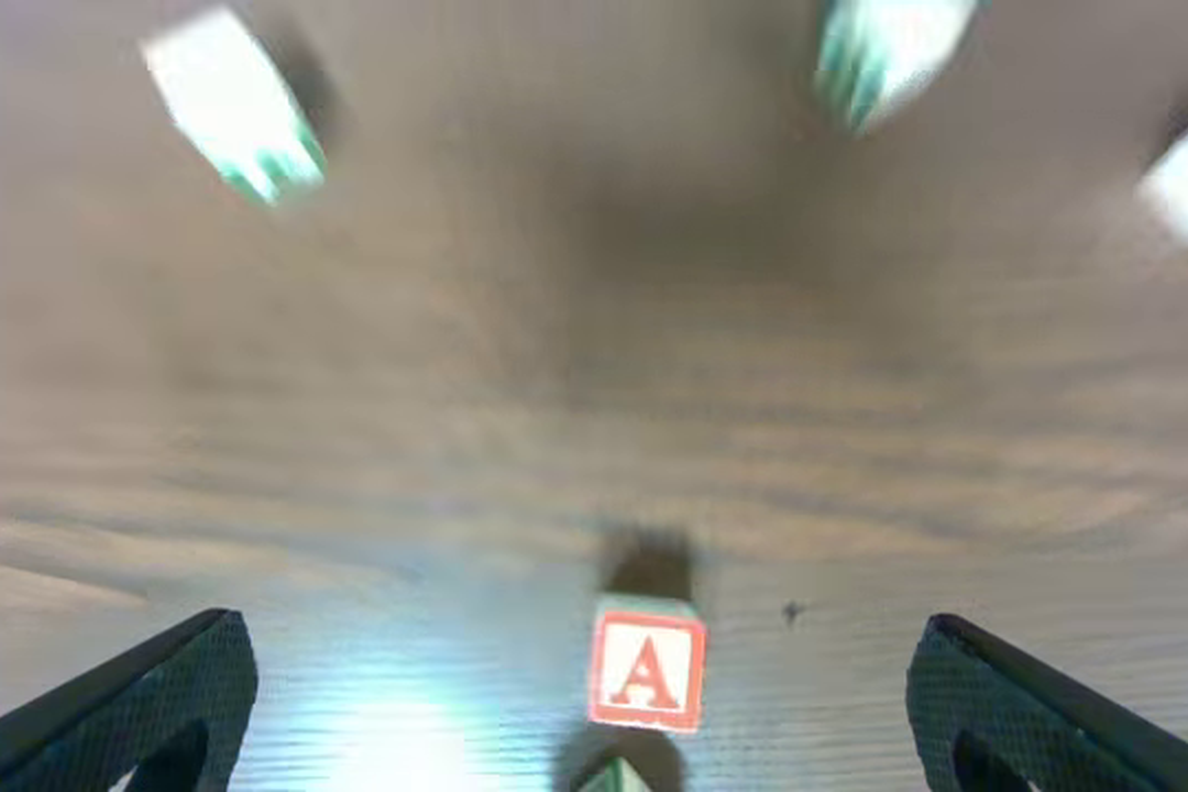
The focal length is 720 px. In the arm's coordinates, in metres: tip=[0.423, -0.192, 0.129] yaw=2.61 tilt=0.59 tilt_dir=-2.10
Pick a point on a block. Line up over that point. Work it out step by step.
Block: pixel (650, 630)
Where the gripper would land: (570, 556)
Offset right in the image ~ 0.023 m
Offset up in the image ~ -0.018 m
Image right, in the arm's axes = (cos(yaw), sin(yaw)) = (cos(2.61), sin(2.61)) = (-0.862, 0.507)
Image up, in the arm's axes = (-sin(yaw), cos(yaw)) = (-0.507, -0.862)
Move = offset right * image right + offset up * image up = 0.023 * (-0.862, 0.507) + (-0.018) * (-0.507, -0.862) = (-0.011, 0.027) m
Target = tip + move = (0.423, -0.192) + (-0.011, 0.027) = (0.412, -0.165) m
Distance to move = sqrt((-0.011)**2 + 0.027**2) = 0.029 m
Lined up before the move (within 0.02 m)? 0.029 >= 0.02, so no
